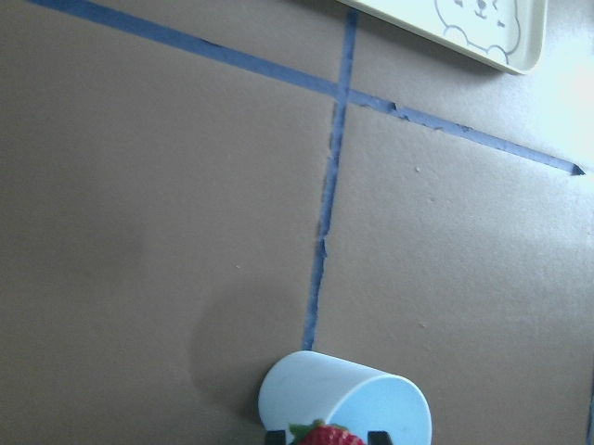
What's the camera depth reading for point (81, 267)?
(A) 22 centimeters
(B) 47 centimeters
A
Let me know the depth of point (160, 101).
(A) 11 centimeters
(B) 52 centimeters
(C) 24 centimeters
(D) 5 centimeters
C
Tell me the distance from the viewpoint to point (304, 33).
(A) 101 centimeters
(B) 28 centimeters
(C) 54 centimeters
B
From the camera, how far is point (107, 35)?
(A) 33 centimeters
(B) 22 centimeters
B
